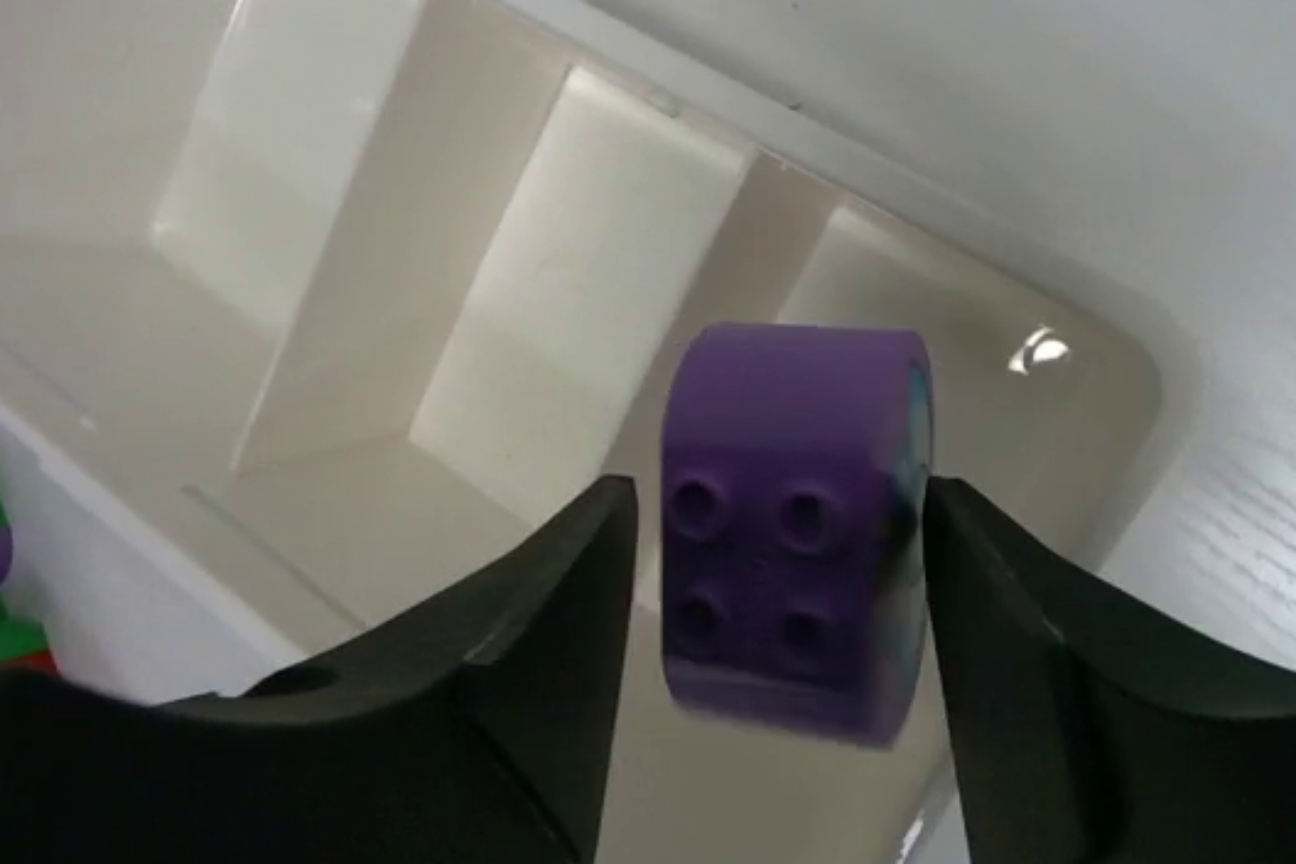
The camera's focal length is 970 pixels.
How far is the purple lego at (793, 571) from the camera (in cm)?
14.8
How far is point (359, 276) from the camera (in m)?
0.235
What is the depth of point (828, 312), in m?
0.249
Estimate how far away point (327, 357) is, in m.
0.241
